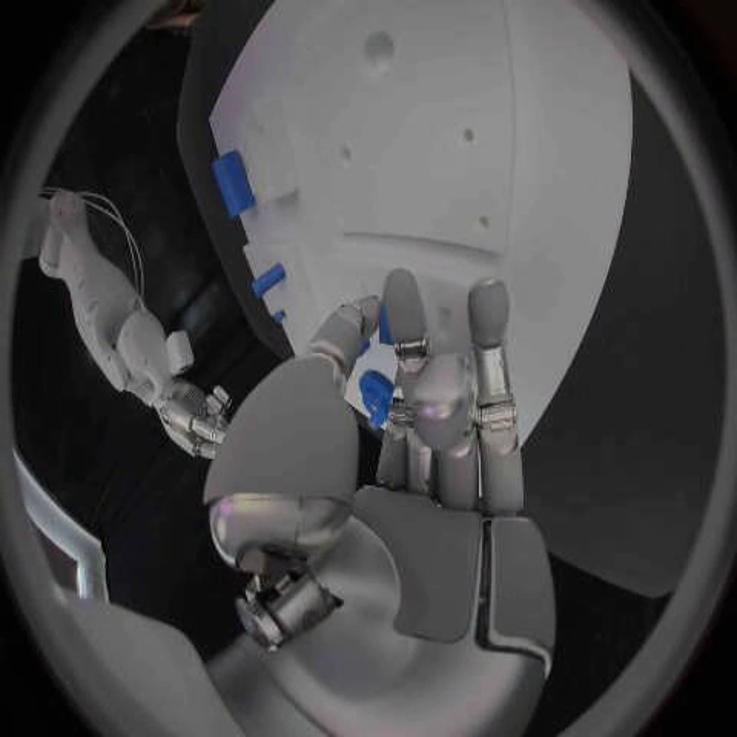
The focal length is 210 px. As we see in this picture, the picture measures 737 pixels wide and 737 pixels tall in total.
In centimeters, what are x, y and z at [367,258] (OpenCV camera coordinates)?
(-0.3, -5.7, 12.9)

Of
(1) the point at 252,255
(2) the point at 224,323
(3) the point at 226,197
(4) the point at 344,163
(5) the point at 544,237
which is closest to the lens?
(5) the point at 544,237

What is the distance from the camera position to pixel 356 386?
249 mm

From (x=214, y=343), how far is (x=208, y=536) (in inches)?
34.39

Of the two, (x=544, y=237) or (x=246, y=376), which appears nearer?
(x=544, y=237)

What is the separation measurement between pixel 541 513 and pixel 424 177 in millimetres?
258

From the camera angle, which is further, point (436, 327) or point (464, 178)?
point (436, 327)

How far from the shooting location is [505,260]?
0.083 meters

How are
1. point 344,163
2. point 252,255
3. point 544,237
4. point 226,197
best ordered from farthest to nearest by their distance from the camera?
point 252,255 > point 226,197 > point 344,163 > point 544,237

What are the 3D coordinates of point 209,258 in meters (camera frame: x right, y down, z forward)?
(-0.848, -0.463, 0.844)

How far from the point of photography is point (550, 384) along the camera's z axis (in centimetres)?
9.7

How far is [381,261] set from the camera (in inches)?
4.88

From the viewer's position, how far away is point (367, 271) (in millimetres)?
134

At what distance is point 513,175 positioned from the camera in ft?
0.198

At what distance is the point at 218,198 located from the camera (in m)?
0.216

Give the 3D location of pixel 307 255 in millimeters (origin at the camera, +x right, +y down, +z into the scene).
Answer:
(-53, -75, 160)

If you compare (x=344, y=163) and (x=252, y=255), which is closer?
(x=344, y=163)

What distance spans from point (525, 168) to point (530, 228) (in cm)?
2.1

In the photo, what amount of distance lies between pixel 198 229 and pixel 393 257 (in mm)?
1128

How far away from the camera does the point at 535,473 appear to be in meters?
0.143

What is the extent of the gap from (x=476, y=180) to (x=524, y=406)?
4.34 inches

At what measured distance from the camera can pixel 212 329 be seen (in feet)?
3.351
